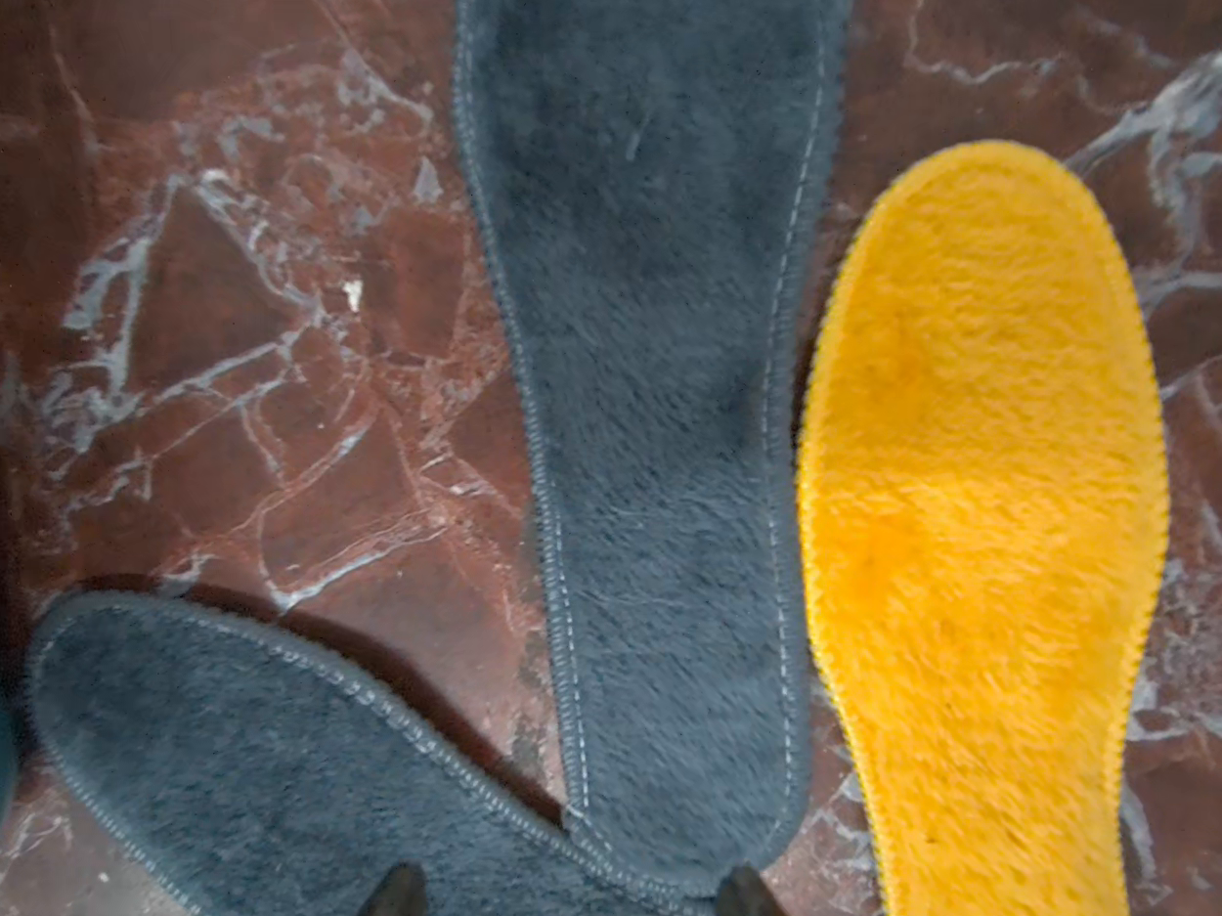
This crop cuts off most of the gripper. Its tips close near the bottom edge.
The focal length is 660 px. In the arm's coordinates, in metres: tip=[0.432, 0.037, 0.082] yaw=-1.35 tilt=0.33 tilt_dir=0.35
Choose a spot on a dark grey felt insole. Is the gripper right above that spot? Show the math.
Dark grey felt insole: at (270, 780)
Going straight down, the gripper lands at: (582, 692)
Gap right in the image ≈ -0.080 m
Gap up in the image ≈ -0.024 m
Image right, in the arm's axes = (cos(yaw), sin(yaw)) = (cos(-1.35), sin(-1.35)) = (0.219, -0.976)
Image up, in the arm's axes = (-sin(yaw), cos(yaw)) = (0.976, 0.219)
Move = gap right × image right + gap up × image up = -0.080 × (0.219, -0.976) + (-0.024) × (0.976, 0.219) = (-0.041, 0.073) m
Target = tip + move = (0.432, 0.037) + (-0.041, 0.073) = (0.391, 0.110) m
Distance to move = √((-0.041)² + 0.073²) = 0.084 m
Lined up (within 0.02 m)? 0.084 ≥ 0.02, so no
